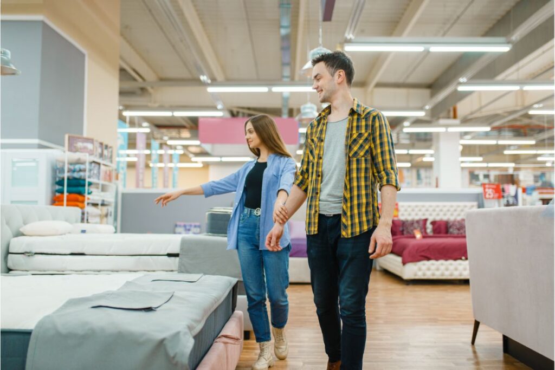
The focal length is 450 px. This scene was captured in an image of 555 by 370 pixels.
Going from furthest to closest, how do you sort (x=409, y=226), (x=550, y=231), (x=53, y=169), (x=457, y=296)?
1. (x=409, y=226)
2. (x=53, y=169)
3. (x=457, y=296)
4. (x=550, y=231)

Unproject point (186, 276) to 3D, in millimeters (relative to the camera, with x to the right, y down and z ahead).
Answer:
(-449, 453, 2217)

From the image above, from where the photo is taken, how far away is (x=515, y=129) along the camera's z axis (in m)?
15.5

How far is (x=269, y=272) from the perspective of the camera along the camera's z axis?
230cm

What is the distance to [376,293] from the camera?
16.3ft

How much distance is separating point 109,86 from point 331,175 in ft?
25.1

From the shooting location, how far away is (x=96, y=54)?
25.7 ft

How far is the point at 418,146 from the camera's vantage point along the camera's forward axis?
60.0ft

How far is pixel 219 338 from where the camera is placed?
1934 mm

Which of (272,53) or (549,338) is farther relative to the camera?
(272,53)

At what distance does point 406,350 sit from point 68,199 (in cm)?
487

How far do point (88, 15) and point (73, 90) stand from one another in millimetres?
1379

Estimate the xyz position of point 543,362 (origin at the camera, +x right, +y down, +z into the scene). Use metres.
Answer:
(1.35, 0.90, 2.28)

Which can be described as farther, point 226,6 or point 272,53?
point 272,53

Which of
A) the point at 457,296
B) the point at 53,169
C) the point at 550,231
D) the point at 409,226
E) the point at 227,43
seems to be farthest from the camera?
the point at 227,43

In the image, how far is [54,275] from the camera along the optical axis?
254cm

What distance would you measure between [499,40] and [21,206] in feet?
22.2

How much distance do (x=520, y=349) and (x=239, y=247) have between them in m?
1.69

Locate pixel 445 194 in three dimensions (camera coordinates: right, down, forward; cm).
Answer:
(301, 17, 802)

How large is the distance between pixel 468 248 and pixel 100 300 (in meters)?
2.30

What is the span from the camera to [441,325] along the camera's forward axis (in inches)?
137

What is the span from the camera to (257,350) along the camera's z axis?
2701 mm

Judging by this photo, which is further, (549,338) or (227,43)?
(227,43)
